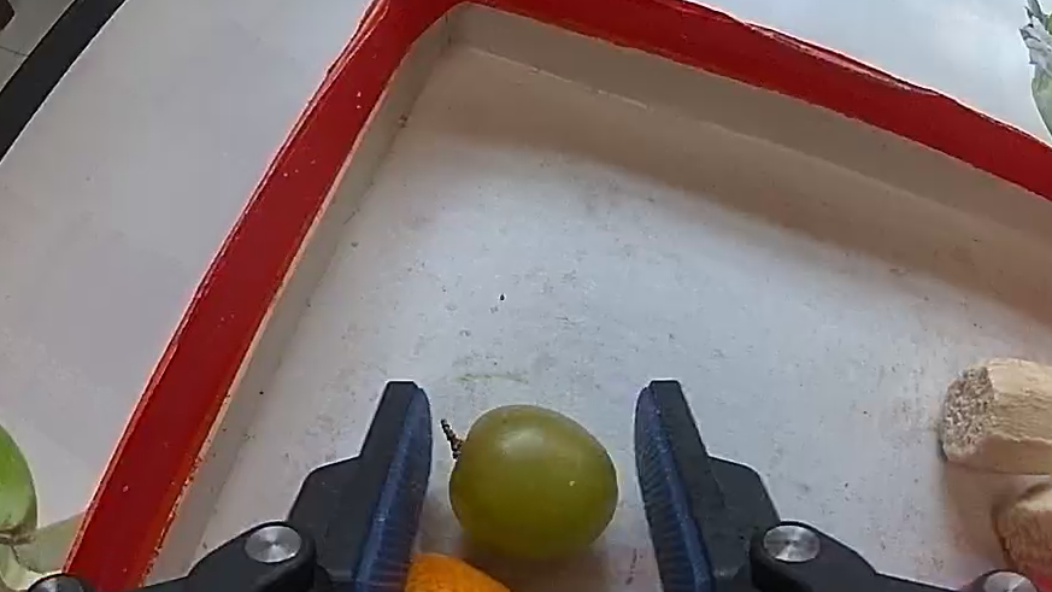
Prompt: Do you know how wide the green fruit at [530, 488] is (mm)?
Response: Around 27 millimetres

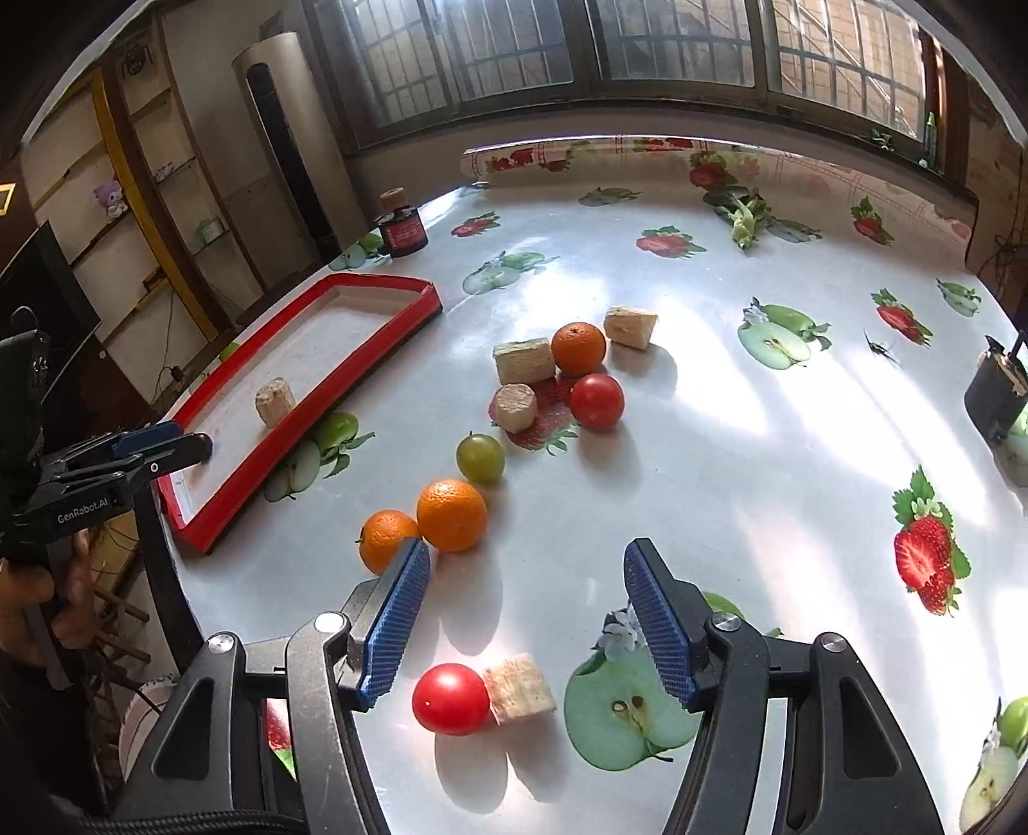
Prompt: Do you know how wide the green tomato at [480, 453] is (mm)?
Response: Around 26 millimetres

